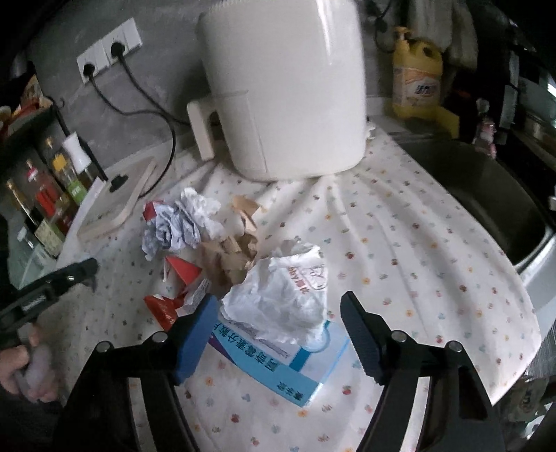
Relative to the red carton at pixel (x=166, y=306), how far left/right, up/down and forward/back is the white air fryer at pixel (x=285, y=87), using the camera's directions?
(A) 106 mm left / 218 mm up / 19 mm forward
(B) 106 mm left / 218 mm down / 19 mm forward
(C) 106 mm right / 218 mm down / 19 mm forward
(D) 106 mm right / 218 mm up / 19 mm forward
D
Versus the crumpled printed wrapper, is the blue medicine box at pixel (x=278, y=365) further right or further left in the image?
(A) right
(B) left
A
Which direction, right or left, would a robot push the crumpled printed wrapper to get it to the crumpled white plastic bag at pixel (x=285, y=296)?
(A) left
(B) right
B
